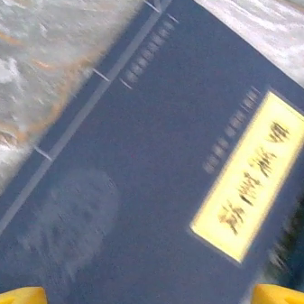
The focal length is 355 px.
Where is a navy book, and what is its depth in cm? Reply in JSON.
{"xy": [147, 190], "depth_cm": 18.6}
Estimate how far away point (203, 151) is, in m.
0.194
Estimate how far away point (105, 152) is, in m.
0.182
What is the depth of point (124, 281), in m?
0.177
